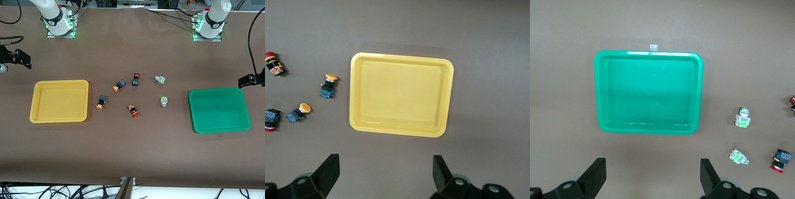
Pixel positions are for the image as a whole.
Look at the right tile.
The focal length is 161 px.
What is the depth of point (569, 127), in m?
0.567
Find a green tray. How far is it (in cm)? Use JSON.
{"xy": [650, 93], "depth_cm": 53.6}
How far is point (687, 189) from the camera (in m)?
0.620
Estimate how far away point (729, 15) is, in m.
0.479
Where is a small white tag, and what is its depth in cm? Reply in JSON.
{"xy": [653, 46], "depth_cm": 50.2}
